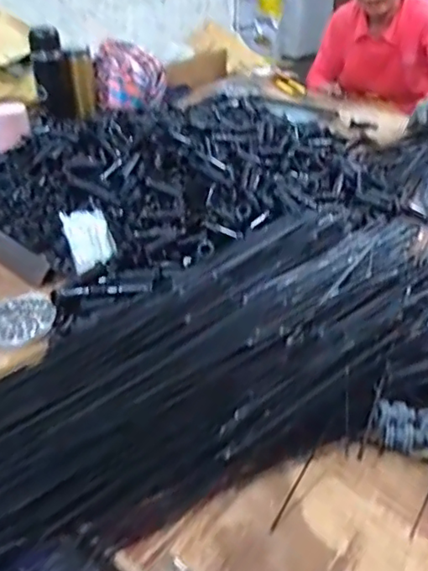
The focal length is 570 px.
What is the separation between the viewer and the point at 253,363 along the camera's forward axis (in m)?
0.587

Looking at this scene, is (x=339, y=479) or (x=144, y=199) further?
(x=144, y=199)

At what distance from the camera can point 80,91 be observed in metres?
1.226

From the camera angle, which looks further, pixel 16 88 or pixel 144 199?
pixel 16 88

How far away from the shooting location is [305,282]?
0.674 m

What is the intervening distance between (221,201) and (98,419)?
42.9cm

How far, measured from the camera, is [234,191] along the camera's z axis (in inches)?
35.04

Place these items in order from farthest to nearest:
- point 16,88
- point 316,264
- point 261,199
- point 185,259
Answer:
point 16,88 > point 261,199 > point 185,259 > point 316,264

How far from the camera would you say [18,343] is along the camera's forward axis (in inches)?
28.09

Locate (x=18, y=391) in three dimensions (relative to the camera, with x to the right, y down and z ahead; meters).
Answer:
(-0.197, 0.105, 0.605)

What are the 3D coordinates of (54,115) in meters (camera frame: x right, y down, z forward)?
(-0.338, -0.360, 1.188)

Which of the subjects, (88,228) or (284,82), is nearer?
(88,228)

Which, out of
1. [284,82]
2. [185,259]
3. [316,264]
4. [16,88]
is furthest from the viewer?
[16,88]

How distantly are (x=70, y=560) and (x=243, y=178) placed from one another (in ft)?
1.961

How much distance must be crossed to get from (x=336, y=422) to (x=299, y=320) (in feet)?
0.373

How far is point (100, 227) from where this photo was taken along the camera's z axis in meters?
0.872

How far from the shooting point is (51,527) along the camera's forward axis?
1.653 feet

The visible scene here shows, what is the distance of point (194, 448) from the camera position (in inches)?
21.28

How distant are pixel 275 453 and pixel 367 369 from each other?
0.124 metres

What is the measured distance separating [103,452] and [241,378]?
0.472 ft

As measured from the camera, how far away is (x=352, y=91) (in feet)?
5.271

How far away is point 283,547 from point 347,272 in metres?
0.309

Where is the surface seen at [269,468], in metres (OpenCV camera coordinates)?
(0.054, 0.171, 0.560)
